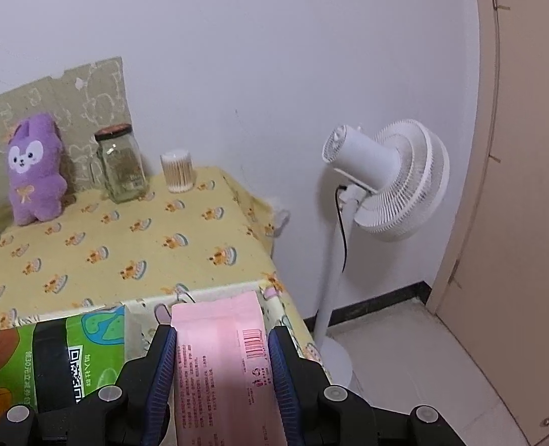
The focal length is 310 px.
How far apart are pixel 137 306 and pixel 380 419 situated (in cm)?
16.6

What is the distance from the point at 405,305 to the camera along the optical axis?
130.3 centimetres

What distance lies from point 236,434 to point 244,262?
29.8 centimetres

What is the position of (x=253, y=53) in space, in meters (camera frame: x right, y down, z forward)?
(-0.032, -0.376, 0.616)

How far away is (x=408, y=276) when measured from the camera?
1226 millimetres

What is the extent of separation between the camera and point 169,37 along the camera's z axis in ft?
1.761

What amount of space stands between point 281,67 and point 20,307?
2.244 ft

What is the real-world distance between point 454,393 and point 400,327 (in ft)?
1.260

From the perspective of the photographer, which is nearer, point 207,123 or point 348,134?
point 348,134

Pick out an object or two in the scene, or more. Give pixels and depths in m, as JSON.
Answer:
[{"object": "flat pink pack", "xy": [225, 414], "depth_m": 0.093}, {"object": "white floor fan", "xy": [386, 182], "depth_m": 0.648}]

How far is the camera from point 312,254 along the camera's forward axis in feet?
3.125

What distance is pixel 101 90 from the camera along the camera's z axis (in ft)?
1.752

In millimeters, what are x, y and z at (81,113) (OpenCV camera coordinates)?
(-393, -247, 538)

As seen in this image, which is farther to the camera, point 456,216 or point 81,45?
point 456,216

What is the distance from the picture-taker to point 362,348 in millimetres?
1117

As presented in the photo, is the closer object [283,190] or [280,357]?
[280,357]

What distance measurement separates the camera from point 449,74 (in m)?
0.810

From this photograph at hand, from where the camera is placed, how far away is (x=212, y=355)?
0.109 m
